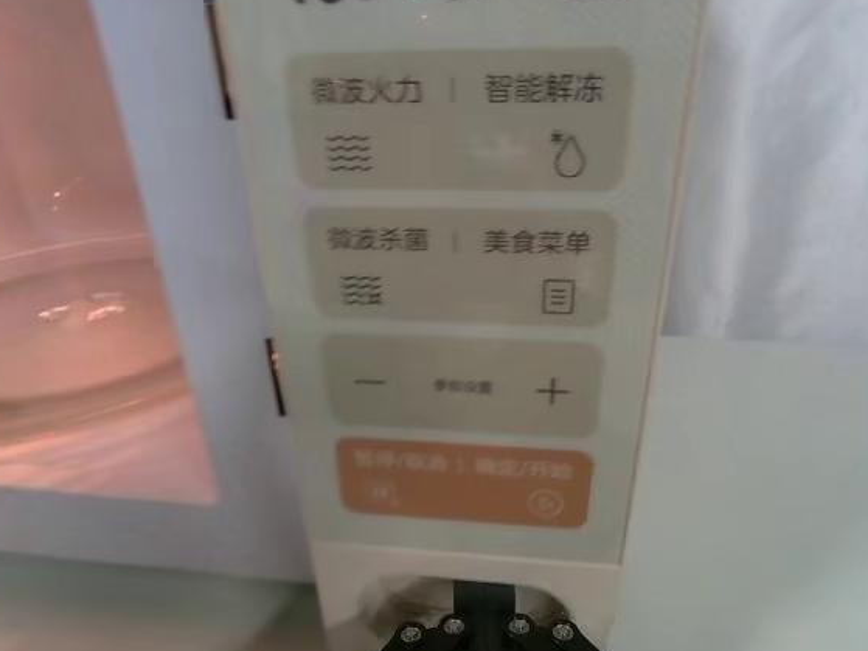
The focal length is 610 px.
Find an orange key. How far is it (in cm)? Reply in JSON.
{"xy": [463, 483], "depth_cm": 14.3}
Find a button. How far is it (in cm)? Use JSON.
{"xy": [420, 603], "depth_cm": 16.6}
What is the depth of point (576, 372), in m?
0.125
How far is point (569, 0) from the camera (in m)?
0.094
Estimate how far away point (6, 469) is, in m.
0.218
